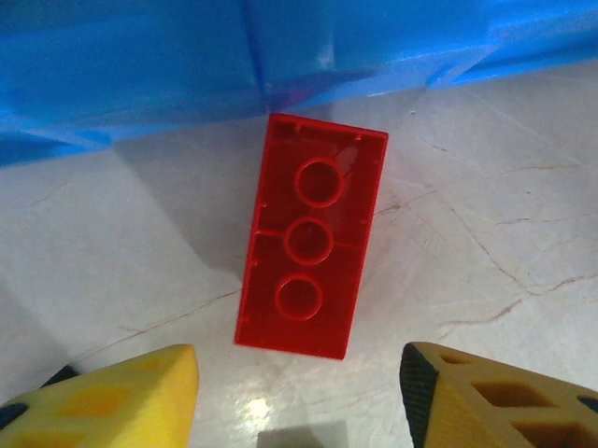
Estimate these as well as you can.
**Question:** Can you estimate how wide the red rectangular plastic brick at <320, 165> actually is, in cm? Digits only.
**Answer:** 3.1

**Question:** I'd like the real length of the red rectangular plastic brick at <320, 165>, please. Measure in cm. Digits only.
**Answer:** 6.3

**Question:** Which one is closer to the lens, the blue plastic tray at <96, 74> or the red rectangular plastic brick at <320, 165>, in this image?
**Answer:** blue plastic tray

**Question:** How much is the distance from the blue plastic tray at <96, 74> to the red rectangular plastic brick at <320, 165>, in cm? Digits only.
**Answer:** 5.6

